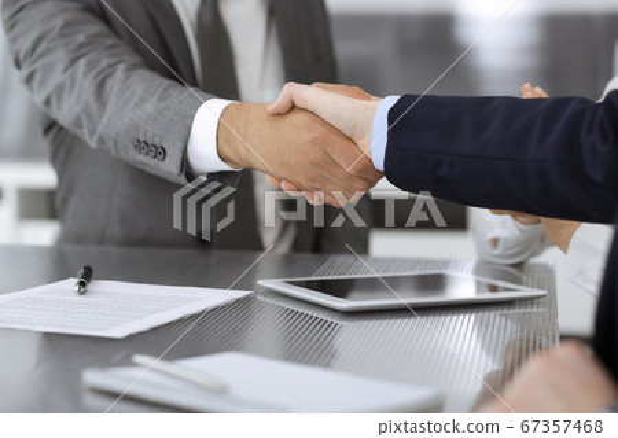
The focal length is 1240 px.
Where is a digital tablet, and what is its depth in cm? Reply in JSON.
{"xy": [398, 291], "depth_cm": 106.3}
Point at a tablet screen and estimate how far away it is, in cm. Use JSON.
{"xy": [404, 287], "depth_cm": 108.2}
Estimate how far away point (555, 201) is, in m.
1.00
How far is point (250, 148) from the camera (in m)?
1.32
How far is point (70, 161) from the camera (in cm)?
150.9
